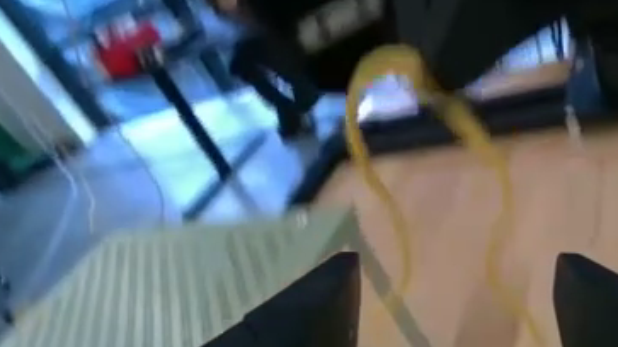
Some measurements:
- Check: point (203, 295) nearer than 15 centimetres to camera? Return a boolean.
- False
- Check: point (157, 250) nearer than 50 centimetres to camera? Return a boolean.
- True
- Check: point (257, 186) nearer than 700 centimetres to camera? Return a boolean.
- True
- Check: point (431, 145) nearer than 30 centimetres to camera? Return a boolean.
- False
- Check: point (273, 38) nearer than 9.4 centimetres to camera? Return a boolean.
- False
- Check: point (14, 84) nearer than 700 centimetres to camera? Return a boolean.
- True
